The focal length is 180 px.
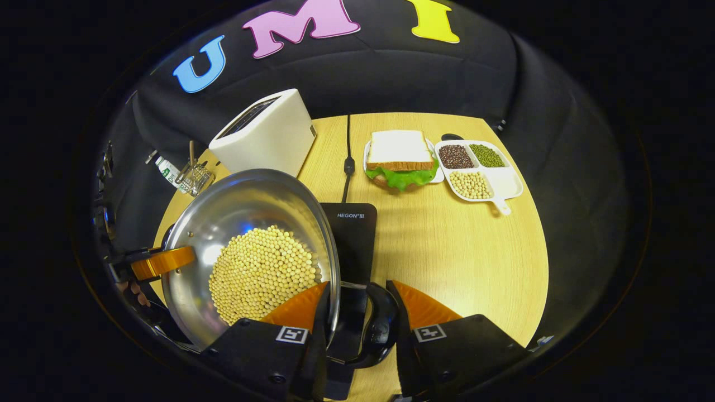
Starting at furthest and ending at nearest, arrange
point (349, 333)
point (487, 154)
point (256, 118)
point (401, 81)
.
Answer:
1. point (401, 81)
2. point (487, 154)
3. point (256, 118)
4. point (349, 333)

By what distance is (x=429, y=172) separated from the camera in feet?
0.794

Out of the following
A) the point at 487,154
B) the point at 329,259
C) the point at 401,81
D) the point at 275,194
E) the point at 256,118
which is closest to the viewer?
the point at 329,259

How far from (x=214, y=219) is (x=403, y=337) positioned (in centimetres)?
27.8

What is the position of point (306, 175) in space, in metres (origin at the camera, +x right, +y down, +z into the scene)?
(-0.106, -0.071, 0.353)

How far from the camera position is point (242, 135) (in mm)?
206

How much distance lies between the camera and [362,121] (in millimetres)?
428

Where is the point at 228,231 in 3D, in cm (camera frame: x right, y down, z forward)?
(-19.3, 4.4, 21.4)

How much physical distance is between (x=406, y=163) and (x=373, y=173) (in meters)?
0.055

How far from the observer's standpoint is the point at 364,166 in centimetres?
31.9

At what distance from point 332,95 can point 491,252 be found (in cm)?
66.4

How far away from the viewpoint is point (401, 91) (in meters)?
0.486

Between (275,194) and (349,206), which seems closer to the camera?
(275,194)

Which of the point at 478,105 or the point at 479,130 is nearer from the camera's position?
the point at 479,130

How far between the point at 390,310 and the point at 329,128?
0.475m

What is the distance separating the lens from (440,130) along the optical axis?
1.165ft

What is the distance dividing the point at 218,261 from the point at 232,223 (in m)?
0.074

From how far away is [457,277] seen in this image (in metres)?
0.186

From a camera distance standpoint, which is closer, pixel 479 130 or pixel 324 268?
pixel 324 268

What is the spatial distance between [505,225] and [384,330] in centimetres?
24.7

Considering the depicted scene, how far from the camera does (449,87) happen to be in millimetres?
431

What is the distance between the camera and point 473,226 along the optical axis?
21.8 cm

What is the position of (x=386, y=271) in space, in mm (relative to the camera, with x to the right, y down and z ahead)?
(36, 94, 211)
